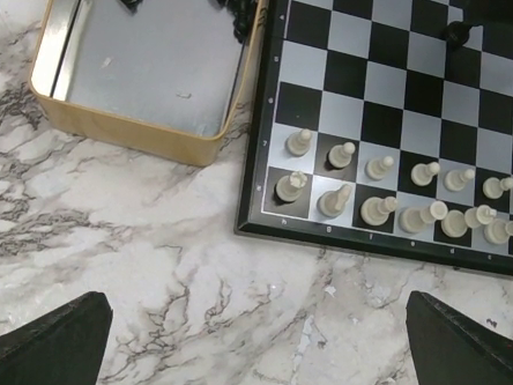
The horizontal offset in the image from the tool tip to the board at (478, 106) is 16.3 cm right.
